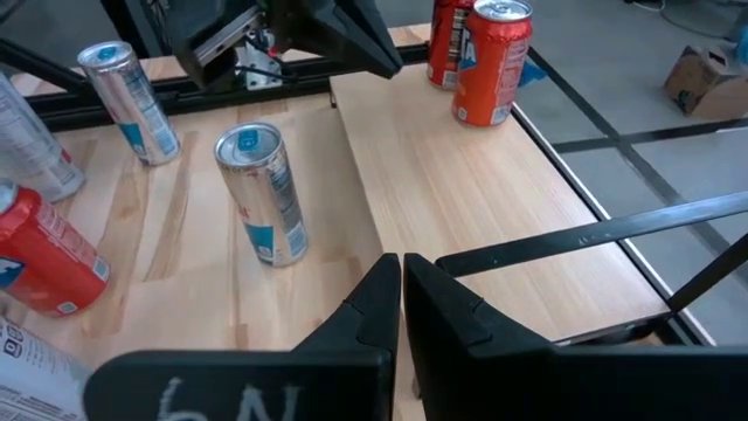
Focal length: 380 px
nearer to lens (the drink can seen at (x=250, y=150) / the red can seen at (x=497, y=33)): the drink can
the drink can seen at (x=250, y=150) width: 4.6 centimeters
